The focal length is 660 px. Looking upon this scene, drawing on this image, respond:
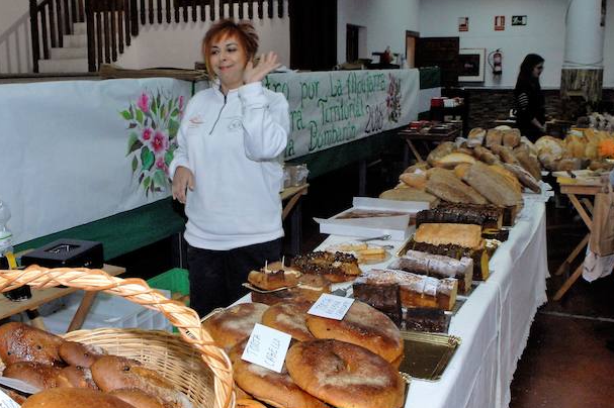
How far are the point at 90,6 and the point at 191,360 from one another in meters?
9.63

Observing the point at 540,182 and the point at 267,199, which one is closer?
the point at 267,199

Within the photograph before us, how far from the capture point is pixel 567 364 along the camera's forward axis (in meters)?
3.56

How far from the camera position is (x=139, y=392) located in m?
1.03

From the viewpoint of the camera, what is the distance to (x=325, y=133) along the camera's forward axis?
5452 millimetres

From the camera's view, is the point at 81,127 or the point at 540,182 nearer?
the point at 81,127

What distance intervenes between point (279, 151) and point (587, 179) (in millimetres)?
2982

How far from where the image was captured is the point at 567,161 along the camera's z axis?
16.6ft

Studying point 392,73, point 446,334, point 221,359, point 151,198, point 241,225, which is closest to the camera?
point 221,359

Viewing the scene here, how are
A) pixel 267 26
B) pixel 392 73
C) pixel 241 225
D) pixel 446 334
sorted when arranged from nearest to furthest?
1. pixel 446 334
2. pixel 241 225
3. pixel 392 73
4. pixel 267 26

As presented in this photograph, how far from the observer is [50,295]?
2026 mm

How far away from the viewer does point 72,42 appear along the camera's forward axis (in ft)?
33.7

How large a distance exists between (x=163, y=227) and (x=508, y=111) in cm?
1270

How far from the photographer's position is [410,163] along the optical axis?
8.06 metres

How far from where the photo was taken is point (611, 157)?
5552 millimetres

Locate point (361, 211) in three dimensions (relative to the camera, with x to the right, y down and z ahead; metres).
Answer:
(0.26, 0.04, 3.16)

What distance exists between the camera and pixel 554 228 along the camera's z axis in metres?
6.42

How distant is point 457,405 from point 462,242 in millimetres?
942

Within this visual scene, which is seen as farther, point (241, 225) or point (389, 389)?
point (241, 225)

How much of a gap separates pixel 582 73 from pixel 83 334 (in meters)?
10.2

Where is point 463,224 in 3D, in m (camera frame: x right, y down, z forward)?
(0.63, 0.08, 2.68)

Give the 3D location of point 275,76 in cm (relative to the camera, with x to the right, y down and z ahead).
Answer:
(-22, -89, 456)

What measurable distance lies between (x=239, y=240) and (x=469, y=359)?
3.35ft
